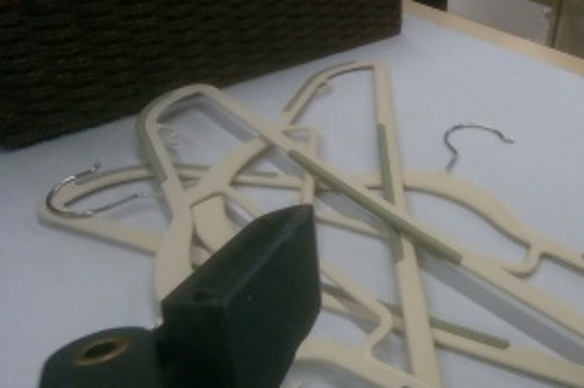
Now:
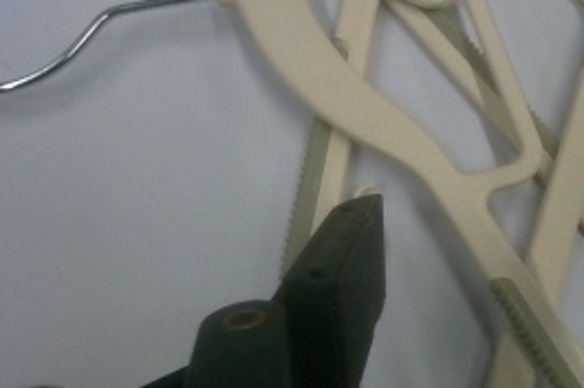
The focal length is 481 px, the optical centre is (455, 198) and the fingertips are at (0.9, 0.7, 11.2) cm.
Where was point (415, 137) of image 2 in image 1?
[314, 343]
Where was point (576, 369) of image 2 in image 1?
out of view
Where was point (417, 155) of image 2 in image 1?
[320, 351]
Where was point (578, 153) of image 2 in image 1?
[413, 306]
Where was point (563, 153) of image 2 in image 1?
[404, 311]
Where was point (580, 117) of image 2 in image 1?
[405, 289]
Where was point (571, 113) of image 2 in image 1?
[400, 290]
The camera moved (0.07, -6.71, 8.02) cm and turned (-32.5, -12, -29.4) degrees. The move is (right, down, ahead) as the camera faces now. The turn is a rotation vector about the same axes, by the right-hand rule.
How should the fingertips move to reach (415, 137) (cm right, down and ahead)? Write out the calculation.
In image 1: (314, 343)
Lens distortion: small
Corrected for the turn = (314, 343) rotated by (32.5, 12, 29.4) degrees = (433, 11)
Disparity in y = 11 − 137 = -126 px
Pixels from centre = 11 − 198 = -187 px
Depth = (focal length × move down − pixels from centre × move ahead) ÷ disparity = (481 × (-6.71) − (-187) × 8.02) ÷ (-126) = (-3227.51 − (-1499.74)) ÷ (-126) = -1727.77 ÷ (-126) = 13.7 cm
Right of the camera = (x − centre x) × depth ÷ focal length = (415 − 455) × 13.7 ÷ 481 = -1.1 cm
Down from the camera = (y − centre y) × depth ÷ focal length = (137 − 198) × 13.7 ÷ 481 = -1.7 cm
From the fingertips = (right, down, depth) − fingertips = (-1.1, -1.7, 13.7) − (0.9, 0.7, 11.2) = (-2.0, -2.4, 2.5) cm
Between the fingers? no
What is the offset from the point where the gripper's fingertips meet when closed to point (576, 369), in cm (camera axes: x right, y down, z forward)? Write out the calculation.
In image 1: out of view, so can't triangulate
Depth by eye ≈ 12.8 cm
Right of the camera = (x − centre x) × depth ÷ focal length = (576 − 455) × 12.8 ÷ 481 = 3.2 cm
Down from the camera = (y − centre y) × depth ÷ focal length = (369 − 198) × 12.8 ÷ 481 = 4.6 cm
From the fingertips = (right, down, depth) − fingertips = (3.2, 4.6, 12.8) − (0.9, 0.7, 11.2) = (2.3, 3.9, 1.6) cm
Between the fingers? no
